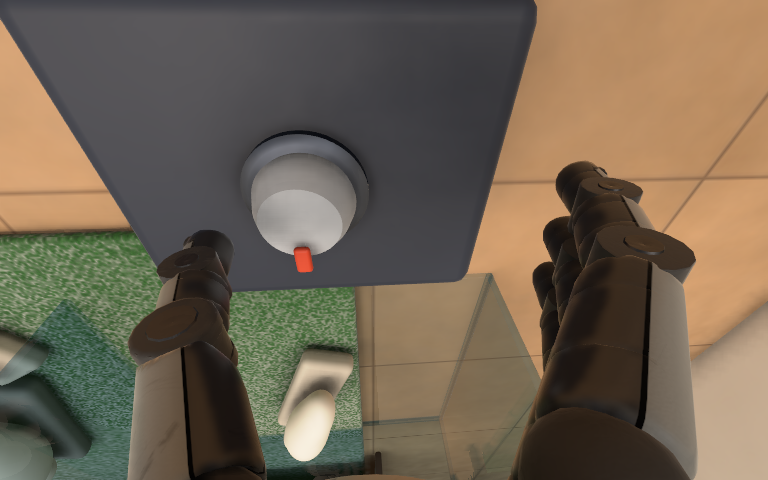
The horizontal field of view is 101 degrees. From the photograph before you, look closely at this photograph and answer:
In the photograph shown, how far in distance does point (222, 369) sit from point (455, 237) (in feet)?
0.525

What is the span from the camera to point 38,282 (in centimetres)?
30.7

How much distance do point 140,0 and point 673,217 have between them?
457mm

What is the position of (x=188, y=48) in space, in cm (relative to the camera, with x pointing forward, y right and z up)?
(12.9, -8.0, 7.8)

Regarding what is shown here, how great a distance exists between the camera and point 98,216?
0.279 metres

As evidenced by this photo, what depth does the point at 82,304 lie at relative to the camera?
1.089ft

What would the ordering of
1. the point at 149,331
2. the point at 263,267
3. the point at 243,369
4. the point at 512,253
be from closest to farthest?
the point at 149,331 → the point at 263,267 → the point at 512,253 → the point at 243,369

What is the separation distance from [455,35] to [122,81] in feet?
0.469

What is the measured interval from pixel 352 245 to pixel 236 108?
0.100 meters

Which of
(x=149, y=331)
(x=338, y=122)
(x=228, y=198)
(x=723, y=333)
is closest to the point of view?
(x=149, y=331)

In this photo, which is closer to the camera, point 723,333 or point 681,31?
point 681,31

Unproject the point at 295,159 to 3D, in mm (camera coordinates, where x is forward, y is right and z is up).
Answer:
(147, -41, 38)

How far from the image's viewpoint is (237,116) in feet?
0.484

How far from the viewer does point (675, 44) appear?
22.5cm

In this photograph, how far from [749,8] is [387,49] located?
0.270m

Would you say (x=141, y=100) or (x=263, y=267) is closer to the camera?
(x=141, y=100)

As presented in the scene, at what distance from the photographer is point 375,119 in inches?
6.05

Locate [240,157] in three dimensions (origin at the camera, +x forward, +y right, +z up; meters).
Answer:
(0.161, -0.073, 0.042)

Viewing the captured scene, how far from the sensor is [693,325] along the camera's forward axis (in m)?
0.484

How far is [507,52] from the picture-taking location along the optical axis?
0.139 meters

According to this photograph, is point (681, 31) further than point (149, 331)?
Yes

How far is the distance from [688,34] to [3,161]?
51.2 cm

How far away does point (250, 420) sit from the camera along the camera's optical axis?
7.1 cm
